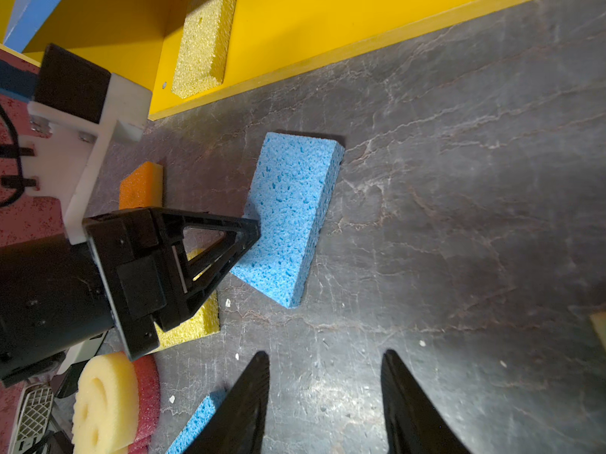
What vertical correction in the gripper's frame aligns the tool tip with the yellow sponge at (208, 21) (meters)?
The gripper's vertical error to the yellow sponge at (208, 21), expressed in its own frame, is 0.148 meters up.
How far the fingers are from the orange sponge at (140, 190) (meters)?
Around 0.330 meters, I'd say.
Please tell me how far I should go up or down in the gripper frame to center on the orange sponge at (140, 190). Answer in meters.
The TCP, moving up or down in the gripper's own frame to center on the orange sponge at (140, 190), needs to go 0.021 meters down.
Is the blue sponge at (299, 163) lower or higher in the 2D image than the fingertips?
The blue sponge at (299, 163) is higher in the 2D image.
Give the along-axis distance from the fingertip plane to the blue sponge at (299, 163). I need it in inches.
Estimated 5.4 inches.
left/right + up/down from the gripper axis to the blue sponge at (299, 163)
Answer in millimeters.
The alignment correction needed for the blue sponge at (299, 163) in gripper coordinates is 18 millimeters to the left and 37 millimeters up.
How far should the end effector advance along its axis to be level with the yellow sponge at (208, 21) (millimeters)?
Roughly 282 millimeters.
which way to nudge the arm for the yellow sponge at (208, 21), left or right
Looks like left.
